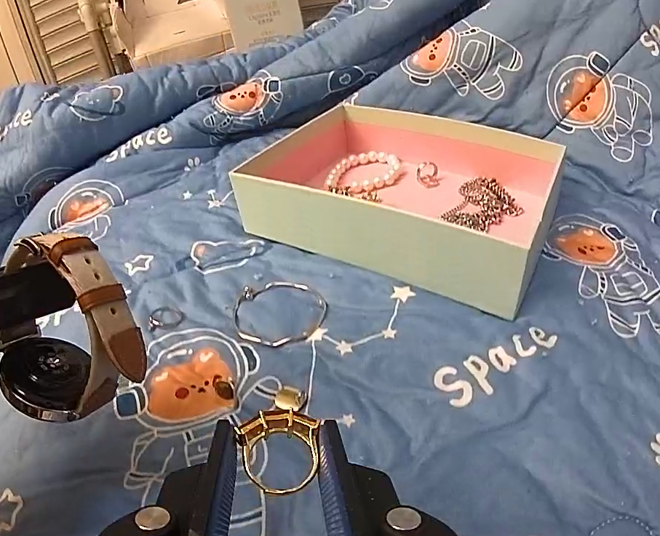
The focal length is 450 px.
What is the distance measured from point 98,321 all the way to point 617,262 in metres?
0.292

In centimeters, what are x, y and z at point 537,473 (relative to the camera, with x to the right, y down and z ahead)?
(9.1, 8.3, 16.1)

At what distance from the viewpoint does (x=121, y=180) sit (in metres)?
0.380

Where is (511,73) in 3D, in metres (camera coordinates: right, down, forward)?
(0.163, -0.173, 0.347)

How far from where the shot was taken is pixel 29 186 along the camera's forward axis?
0.380 metres

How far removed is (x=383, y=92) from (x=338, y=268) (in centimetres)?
22.4

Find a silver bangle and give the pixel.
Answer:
(279,313)

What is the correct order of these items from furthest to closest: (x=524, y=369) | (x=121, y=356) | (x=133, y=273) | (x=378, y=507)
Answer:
(x=133, y=273), (x=524, y=369), (x=121, y=356), (x=378, y=507)

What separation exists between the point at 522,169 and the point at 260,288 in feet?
0.719

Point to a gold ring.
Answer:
(276, 455)

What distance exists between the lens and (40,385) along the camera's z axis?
4.72 inches

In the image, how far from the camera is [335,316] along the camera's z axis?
244mm

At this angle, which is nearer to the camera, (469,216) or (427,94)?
(469,216)

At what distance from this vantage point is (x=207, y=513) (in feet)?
0.245

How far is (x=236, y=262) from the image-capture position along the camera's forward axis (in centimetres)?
29.3

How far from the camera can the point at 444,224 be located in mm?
220

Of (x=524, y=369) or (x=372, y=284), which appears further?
(x=372, y=284)

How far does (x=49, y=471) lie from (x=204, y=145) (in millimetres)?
346

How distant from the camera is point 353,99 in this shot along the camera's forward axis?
0.430 meters

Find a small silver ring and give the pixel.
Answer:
(162,319)
